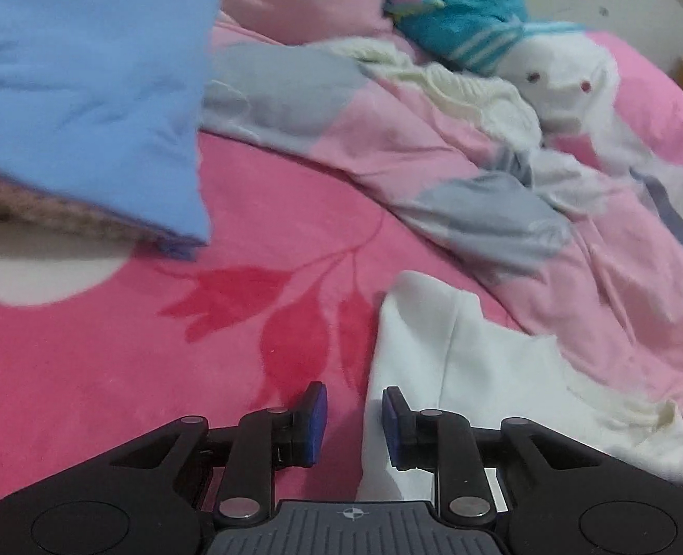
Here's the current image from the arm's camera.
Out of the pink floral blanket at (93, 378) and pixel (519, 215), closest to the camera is the pink floral blanket at (93, 378).
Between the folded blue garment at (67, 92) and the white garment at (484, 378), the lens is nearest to the folded blue garment.
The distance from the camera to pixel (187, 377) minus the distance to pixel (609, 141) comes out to -33.5 cm.
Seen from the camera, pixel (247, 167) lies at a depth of 27.5 cm.
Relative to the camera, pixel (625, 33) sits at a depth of 145.9 cm.
